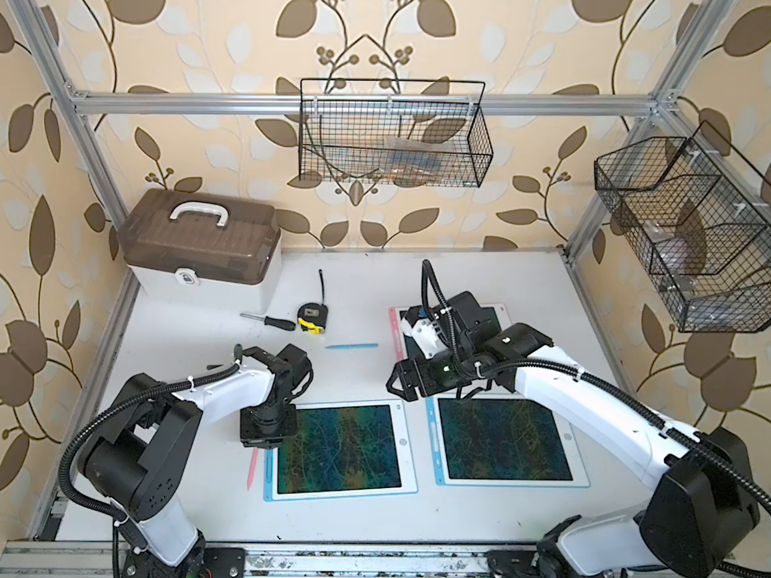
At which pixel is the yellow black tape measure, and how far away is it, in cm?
(312, 318), 105.4 cm
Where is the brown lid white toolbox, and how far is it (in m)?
(222, 252), 0.945 m
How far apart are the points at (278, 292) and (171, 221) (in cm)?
30.3
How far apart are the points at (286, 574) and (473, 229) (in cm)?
91.2
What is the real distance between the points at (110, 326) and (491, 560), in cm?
97.2
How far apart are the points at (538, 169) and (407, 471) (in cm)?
74.5
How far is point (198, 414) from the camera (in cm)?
49.2
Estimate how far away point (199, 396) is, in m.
0.523
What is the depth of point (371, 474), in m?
0.862
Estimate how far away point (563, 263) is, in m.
1.218
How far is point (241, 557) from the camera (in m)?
0.773
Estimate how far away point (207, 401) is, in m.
0.528
